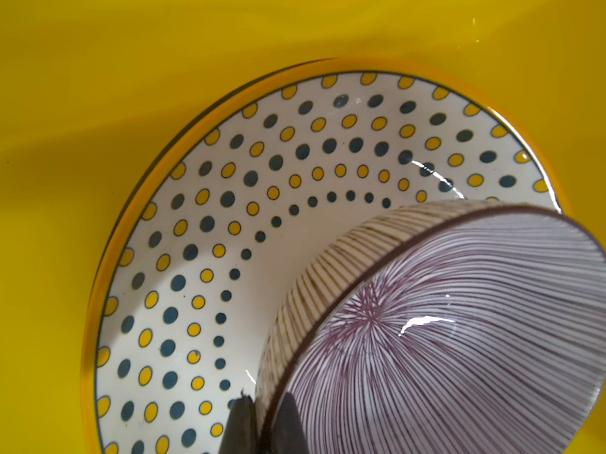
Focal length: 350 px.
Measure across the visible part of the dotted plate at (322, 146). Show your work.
Actual size ≈ 17.4 cm
Edges: (87, 421), (459, 94)
Apparent size = √((459 − 87)² + (421 − 94)²) = 495 px
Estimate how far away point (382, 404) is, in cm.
13.8
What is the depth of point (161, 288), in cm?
13.3
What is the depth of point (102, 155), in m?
0.151
